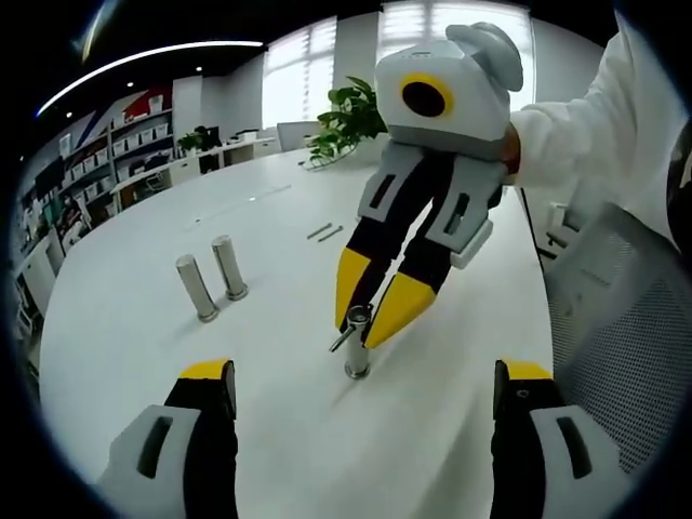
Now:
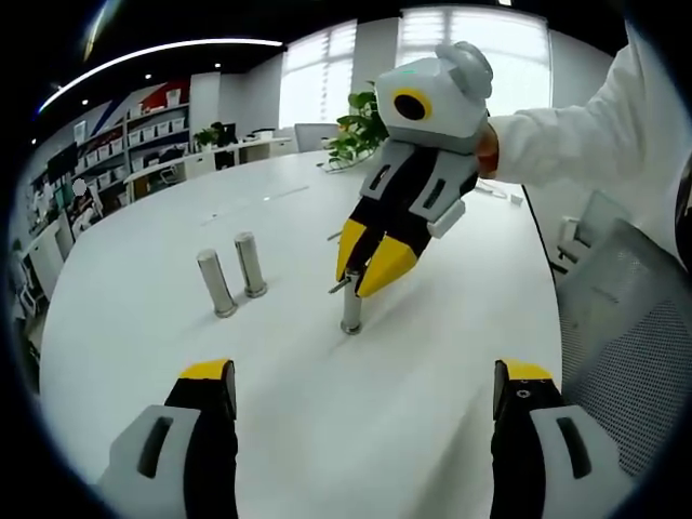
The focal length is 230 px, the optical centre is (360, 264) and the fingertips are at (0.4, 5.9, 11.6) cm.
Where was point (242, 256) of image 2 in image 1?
[221, 260]
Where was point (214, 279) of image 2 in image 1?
[194, 284]
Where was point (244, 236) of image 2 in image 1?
[221, 239]
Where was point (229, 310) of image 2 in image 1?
[211, 315]
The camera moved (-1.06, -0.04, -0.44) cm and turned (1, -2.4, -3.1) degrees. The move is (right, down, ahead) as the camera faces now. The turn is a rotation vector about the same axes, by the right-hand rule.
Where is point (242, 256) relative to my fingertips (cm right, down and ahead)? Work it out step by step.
Match in image 1: (221, 260)
Lens distortion: too large to triangulate
Depth by eye ≈ 19.3 cm
Right of the camera ≈ -10.9 cm
Down from the camera ≈ -0.7 cm
From the fingertips = (right, down, depth) - fingertips = (-10.9, -0.7, 19.3) - (0.4, 5.9, 11.6) = (-11.3, -6.6, 7.7) cm
Between the fingers? no
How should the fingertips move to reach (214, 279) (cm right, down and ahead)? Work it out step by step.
Match in image 1: (194, 284)
Lens distortion: too large to triangulate
Depth by eye ≈ 17.1 cm
Right of the camera ≈ -12.8 cm
Down from the camera ≈ 1.3 cm
From the fingertips = (right, down, depth) - fingertips = (-12.8, 1.3, 17.1) - (0.4, 5.9, 11.6) = (-13.2, -4.6, 5.5) cm
Between the fingers? no
